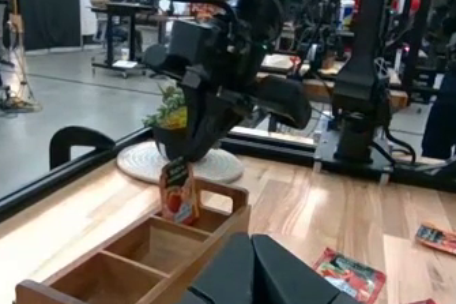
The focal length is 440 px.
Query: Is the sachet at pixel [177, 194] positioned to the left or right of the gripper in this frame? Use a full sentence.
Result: Relative to the end effector, the sachet at pixel [177, 194] falls on the left.
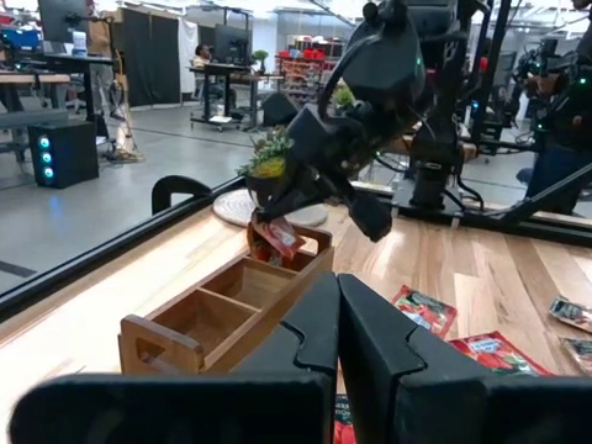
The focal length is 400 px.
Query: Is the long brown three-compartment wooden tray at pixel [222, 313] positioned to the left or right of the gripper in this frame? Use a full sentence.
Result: Relative to the end effector, the long brown three-compartment wooden tray at pixel [222, 313] falls on the left.
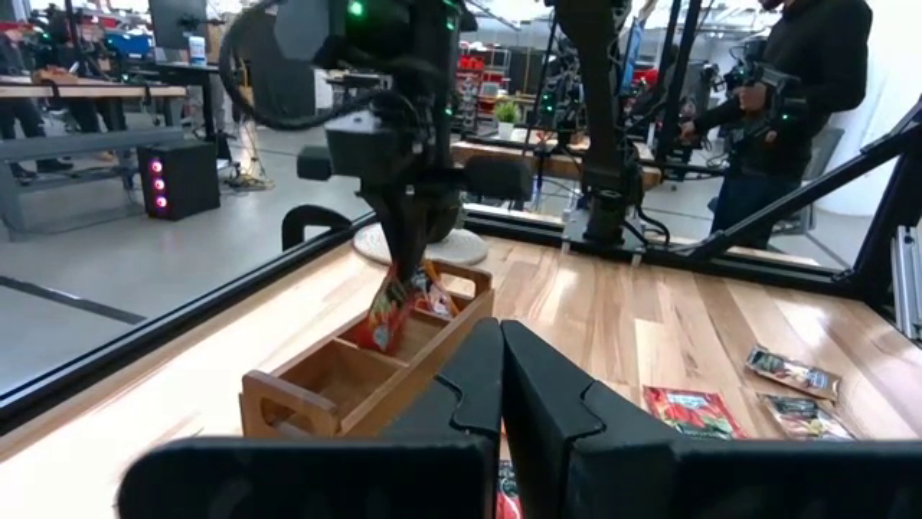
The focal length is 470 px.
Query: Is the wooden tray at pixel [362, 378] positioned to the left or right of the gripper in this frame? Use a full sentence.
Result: Relative to the end effector, the wooden tray at pixel [362, 378] falls on the left.
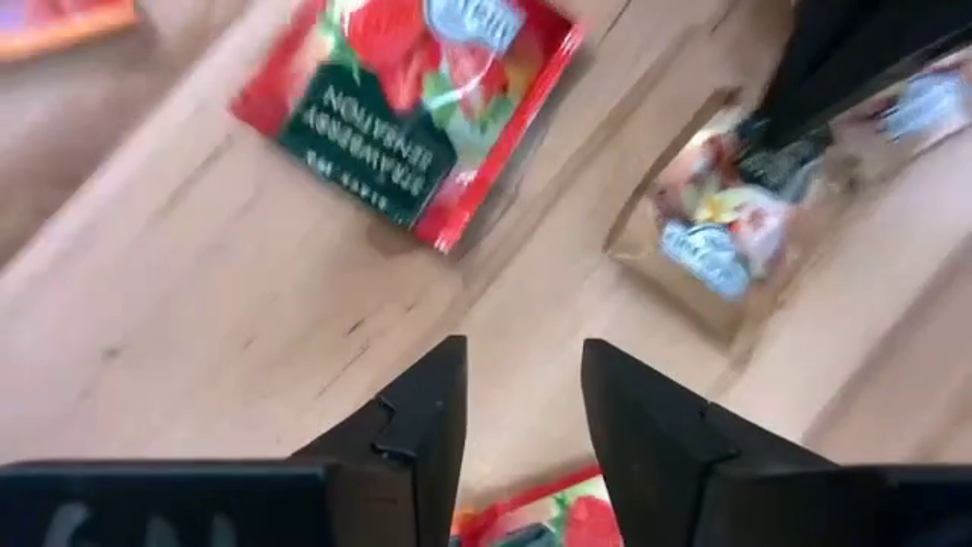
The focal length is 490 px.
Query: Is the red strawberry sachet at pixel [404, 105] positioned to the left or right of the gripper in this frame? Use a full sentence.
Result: Relative to the end effector, the red strawberry sachet at pixel [404, 105] falls on the left.
